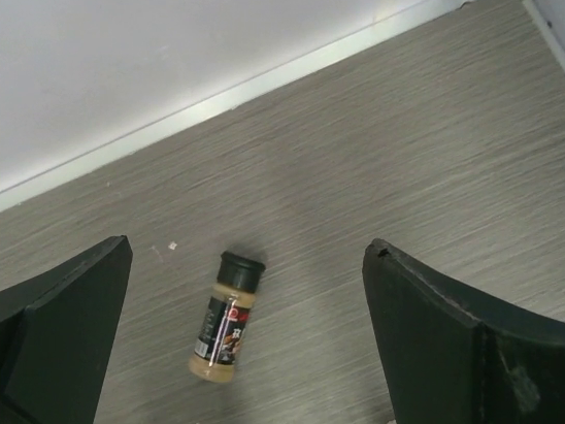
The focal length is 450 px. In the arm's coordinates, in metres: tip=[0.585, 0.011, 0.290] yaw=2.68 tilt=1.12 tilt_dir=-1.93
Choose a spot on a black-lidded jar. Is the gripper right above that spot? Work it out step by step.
Black-lidded jar: pixel (222, 333)
Spot straight below the gripper: (305, 279)
Offset right in the picture ≈ -0.069 m
Offset up in the picture ≈ -0.046 m
Picture right, in the arm's axes = (cos(yaw), sin(yaw)) = (cos(2.68), sin(2.68)) = (-0.895, 0.445)
Picture up, in the arm's axes = (-sin(yaw), cos(yaw)) = (-0.445, -0.895)
Move = offset right × picture right + offset up × picture up = -0.069 × (-0.895, 0.445) + (-0.046) × (-0.445, -0.895) = (0.082, 0.010) m
Goal = tip + move = (0.585, 0.011) + (0.082, 0.010) = (0.667, 0.021) m
Length of the move = √(0.082² + 0.010²) = 0.083 m
Lined up (within 0.02 m)? 0.083 ≥ 0.02, so no
